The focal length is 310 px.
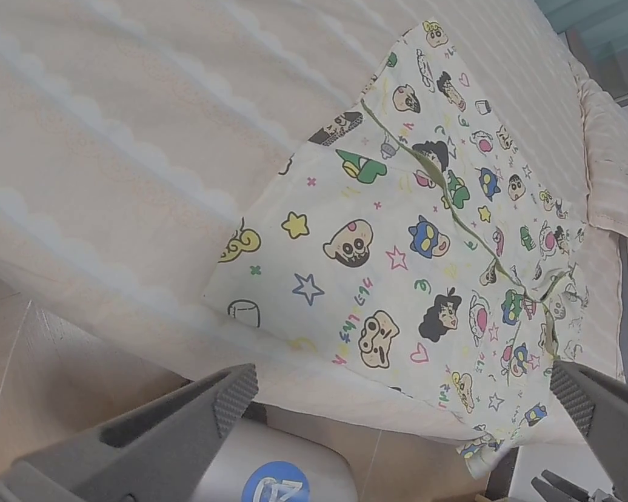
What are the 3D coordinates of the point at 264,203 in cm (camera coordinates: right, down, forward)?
(-3.7, -3.4, 23.2)

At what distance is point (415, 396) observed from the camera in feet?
0.91

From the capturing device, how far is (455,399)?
0.29 metres

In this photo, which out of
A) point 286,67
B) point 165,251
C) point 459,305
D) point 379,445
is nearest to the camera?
point 165,251

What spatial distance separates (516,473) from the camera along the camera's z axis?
30.75 inches

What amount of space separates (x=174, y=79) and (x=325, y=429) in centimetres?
70.7

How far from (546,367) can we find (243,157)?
47.5 cm

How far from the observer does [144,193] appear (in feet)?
0.66

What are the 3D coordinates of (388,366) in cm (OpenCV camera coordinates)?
(6.2, 10.3, 26.5)

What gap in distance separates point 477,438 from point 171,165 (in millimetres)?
447

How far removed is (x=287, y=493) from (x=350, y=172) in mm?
411

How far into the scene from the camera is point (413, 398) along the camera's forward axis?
0.922 ft

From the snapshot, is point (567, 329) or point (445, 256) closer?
point (445, 256)

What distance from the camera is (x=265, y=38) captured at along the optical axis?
248 mm

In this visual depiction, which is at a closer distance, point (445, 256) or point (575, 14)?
point (445, 256)

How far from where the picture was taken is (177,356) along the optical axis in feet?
0.71

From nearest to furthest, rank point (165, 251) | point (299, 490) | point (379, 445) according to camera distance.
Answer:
point (165, 251) < point (299, 490) < point (379, 445)

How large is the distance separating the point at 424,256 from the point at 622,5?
1.76m

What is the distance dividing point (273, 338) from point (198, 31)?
0.811 feet

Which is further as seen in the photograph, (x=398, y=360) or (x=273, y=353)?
(x=398, y=360)

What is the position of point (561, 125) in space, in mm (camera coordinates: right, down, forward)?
(615, -319, 590)

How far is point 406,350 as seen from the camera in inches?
10.85

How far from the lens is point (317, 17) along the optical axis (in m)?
0.28
